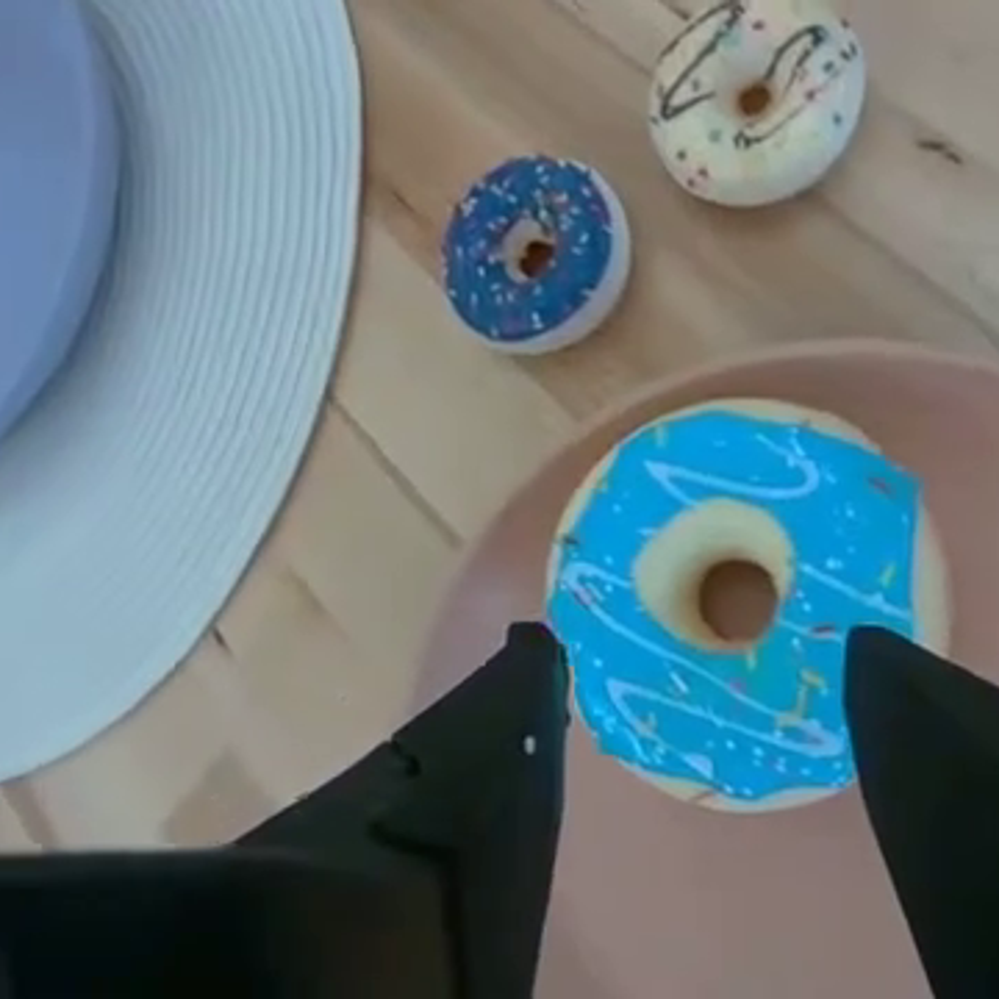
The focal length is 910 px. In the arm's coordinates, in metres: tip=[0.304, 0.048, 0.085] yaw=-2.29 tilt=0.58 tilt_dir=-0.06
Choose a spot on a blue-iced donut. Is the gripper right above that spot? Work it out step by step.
Blue-iced donut: at (750, 484)
Spot straight below the gripper: (803, 634)
Offset right in the image ≈ -0.010 m
Offset up in the image ≈ 0.028 m
Image right, in the arm's axes = (cos(yaw), sin(yaw)) = (cos(-2.29), sin(-2.29)) = (-0.659, -0.752)
Image up, in the arm's axes = (-sin(yaw), cos(yaw)) = (0.752, -0.659)
Move = offset right × image right + offset up × image up = -0.010 × (-0.659, -0.752) + 0.028 × (0.752, -0.659) = (0.028, -0.011) m
Target = tip + move = (0.304, 0.048) + (0.028, -0.011) = (0.332, 0.037) m
Distance to move = √(0.028² + (-0.011)²) = 0.030 m
Lined up (within 0.02 m)? 0.030 ≥ 0.02, so no
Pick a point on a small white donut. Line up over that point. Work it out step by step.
Small white donut: at (758, 92)
Spot straight below the gripper: (803, 634)
Offset right in the image ≈ -0.011 m
Offset up in the image ≈ 0.116 m
Image right, in the arm's axes = (cos(yaw), sin(yaw)) = (cos(-2.29), sin(-2.29)) = (-0.659, -0.752)
Image up, in the arm's axes = (-sin(yaw), cos(yaw)) = (0.752, -0.659)
Move = offset right × image right + offset up × image up = -0.011 × (-0.659, -0.752) + 0.116 × (0.752, -0.659) = (0.094, -0.068) m
Target = tip + move = (0.304, 0.048) + (0.094, -0.068) = (0.398, -0.020) m
Distance to move = √(0.094² + (-0.068)²) = 0.116 m
Already lined up (within 0.02 m)? 0.116 ≥ 0.02, so no
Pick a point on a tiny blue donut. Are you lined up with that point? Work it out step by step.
Tiny blue donut: at (536, 248)
Spot straight below the gripper: (803, 634)
Offset right in the image ≈ -0.070 m
Offset up in the image ≈ 0.092 m
Image right, in the arm's axes = (cos(yaw), sin(yaw)) = (cos(-2.29), sin(-2.29)) = (-0.659, -0.752)
Image up, in the arm's axes = (-sin(yaw), cos(yaw)) = (0.752, -0.659)
Move = offset right × image right + offset up × image up = -0.070 × (-0.659, -0.752) + 0.092 × (0.752, -0.659) = (0.115, -0.008) m
Target = tip + move = (0.304, 0.048) + (0.115, -0.008) = (0.419, 0.040) m
Distance to move = √(0.115² + (-0.008)²) = 0.115 m
Lined up (within 0.02 m)? 0.115 ≥ 0.02, so no
